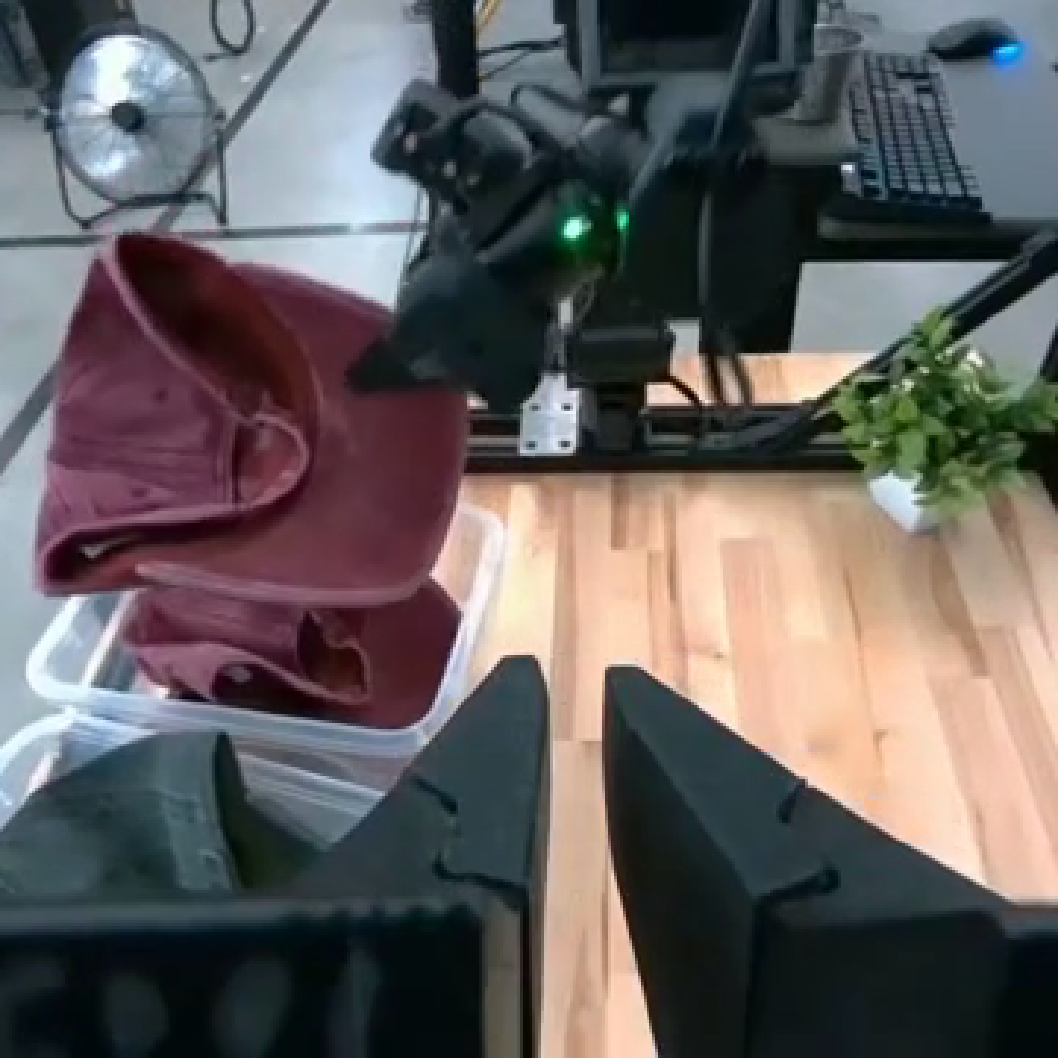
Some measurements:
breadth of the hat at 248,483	19.7 cm
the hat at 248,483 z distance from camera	45.9 cm
